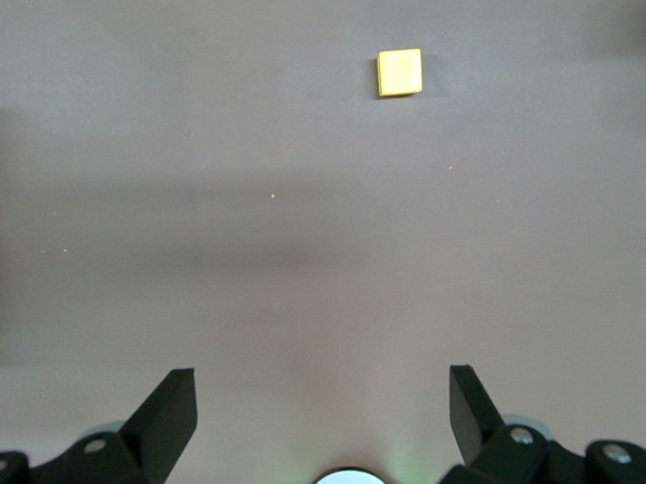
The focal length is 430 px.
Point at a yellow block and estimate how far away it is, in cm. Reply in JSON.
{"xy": [397, 65], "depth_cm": 53.4}
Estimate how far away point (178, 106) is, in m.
0.576
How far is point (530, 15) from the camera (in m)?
0.542
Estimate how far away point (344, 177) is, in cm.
59.4
